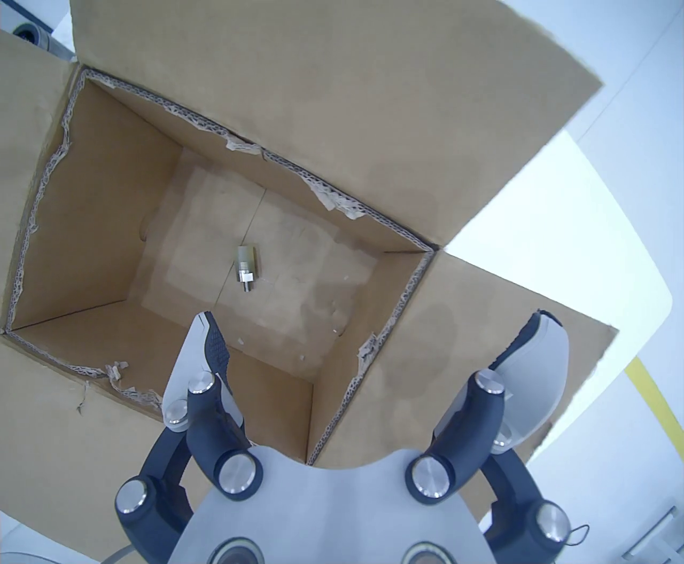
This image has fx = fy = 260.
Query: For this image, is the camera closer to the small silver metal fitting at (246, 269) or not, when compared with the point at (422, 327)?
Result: no
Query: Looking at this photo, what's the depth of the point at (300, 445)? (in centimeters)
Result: 25.4 centimeters
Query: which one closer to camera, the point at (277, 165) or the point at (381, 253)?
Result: the point at (277, 165)
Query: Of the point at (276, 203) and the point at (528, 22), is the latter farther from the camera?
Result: no
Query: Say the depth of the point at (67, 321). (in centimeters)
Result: 24.9 centimeters
